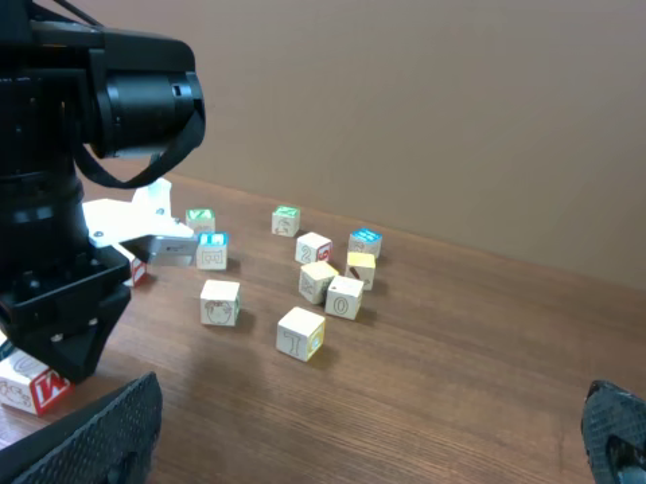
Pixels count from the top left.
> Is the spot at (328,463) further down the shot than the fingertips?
yes
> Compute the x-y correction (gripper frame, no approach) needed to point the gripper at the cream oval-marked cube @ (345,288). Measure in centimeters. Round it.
left 3 centimeters, then down 15 centimeters
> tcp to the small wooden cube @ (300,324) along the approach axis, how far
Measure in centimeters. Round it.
~23 centimeters
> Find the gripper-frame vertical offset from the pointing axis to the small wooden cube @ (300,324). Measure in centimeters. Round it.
down 14 centimeters
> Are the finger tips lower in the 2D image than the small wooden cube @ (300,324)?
yes
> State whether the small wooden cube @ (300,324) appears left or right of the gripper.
left
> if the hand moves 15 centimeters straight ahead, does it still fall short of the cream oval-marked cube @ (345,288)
yes
